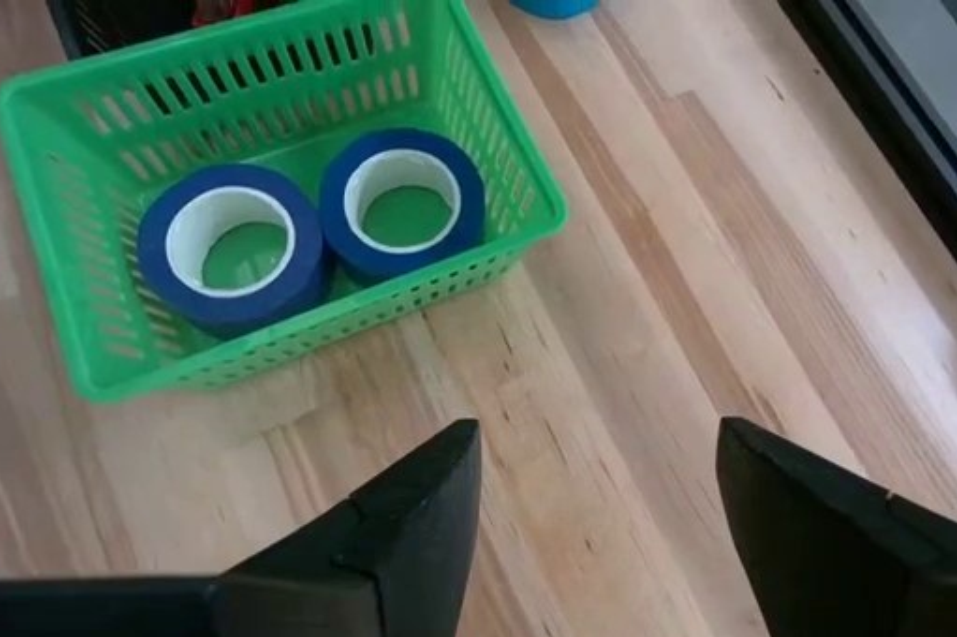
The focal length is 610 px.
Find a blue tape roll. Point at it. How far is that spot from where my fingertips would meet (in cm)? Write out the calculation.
Where the fingertips would meet: at (607, 442), depth ≈ 10.9 cm
Blue tape roll: at (229, 195), depth ≈ 21.9 cm
Forward = object depth - fingertip depth = 21.9 - 10.9 = 11.0 cm
Right of the fingertips ≈ -12.7 cm
Down from the fingertips ≈ -7.1 cm
Straight-line distance = √(forward² + right² + down²) = √(11.0² + (-12.7)² + (-7.1)²) = 18.2 cm
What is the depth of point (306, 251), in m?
0.213
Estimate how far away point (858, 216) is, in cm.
27.8
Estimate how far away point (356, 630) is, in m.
0.054
